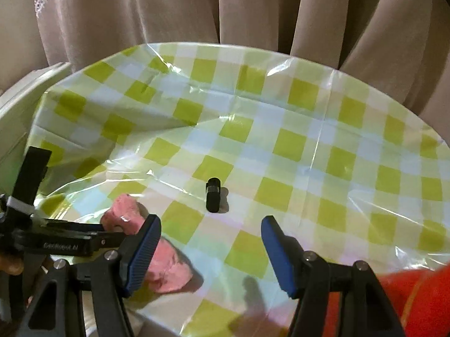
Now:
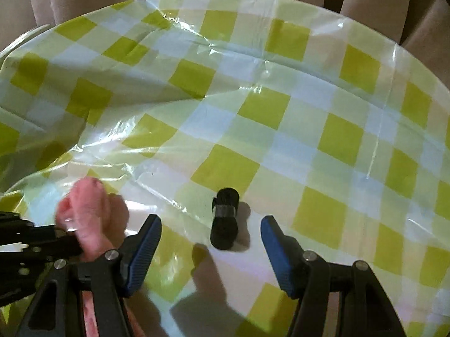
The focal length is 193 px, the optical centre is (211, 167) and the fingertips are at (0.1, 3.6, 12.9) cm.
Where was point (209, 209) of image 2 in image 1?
[204, 191]
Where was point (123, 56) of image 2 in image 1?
[139, 96]
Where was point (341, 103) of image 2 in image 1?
[289, 121]
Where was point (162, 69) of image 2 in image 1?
[167, 106]
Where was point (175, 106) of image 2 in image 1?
[178, 131]
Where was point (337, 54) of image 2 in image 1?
[285, 86]
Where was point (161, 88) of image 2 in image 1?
[167, 119]
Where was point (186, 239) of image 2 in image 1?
[191, 208]
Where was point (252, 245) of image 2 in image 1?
[230, 209]
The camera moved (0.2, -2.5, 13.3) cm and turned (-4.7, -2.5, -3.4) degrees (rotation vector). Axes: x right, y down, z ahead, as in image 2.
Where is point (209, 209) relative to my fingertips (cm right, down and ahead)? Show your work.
In image 1: (204, 191)
Lens distortion: small
Corrected for the turn = (204, 191) rotated by (4.7, 2.5, 3.4) degrees = (212, 175)
Shift in y = 175 - 209 = -34 px
Pixels from centre = 175 - 167 = 8 px
Depth = (focal length * move down - pixels from centre * move ahead) / shift = (193 * (-2.5) - 8 * 13.3) / (-34) = (-482.5 - 106.4) / (-34) = -588.9 / (-34) = 17.3 cm
Right of the camera = (x - centre x) * depth / focal length = (209 - 211) * 17.3 / 193 = -0.2 cm
Down from the camera = (y - centre y) * depth / focal length = (209 - 167) * 17.3 / 193 = 3.8 cm
From the fingertips = (right, down, depth) - fingertips = (-0.2, 3.8, 17.3) - (0.1, 3.6, 12.9) = (-0.3, 0.2, 4.4) cm
Between the fingers? no
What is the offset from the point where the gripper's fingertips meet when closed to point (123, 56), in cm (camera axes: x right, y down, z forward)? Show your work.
In image 1: (139, 96)
Lens distortion: too large to triangulate
Depth by eye ~ 22.2 cm
Right of the camera ~ -12.7 cm
Down from the camera ~ -16.0 cm
From the fingertips = (right, down, depth) - fingertips = (-12.7, -16.0, 22.2) - (0.1, 3.6, 12.9) = (-12.8, -19.6, 9.3) cm
Between the fingers? no
